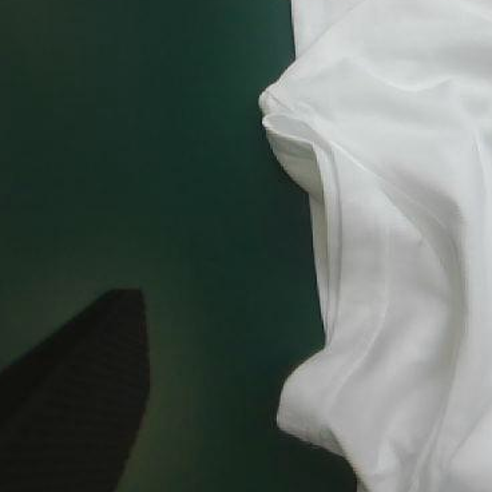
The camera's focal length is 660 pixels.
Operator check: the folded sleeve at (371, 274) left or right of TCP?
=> Right
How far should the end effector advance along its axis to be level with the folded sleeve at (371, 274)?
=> About 15.8 cm
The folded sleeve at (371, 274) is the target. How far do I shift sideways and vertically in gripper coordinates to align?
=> 2.0 cm right, 8.1 cm down
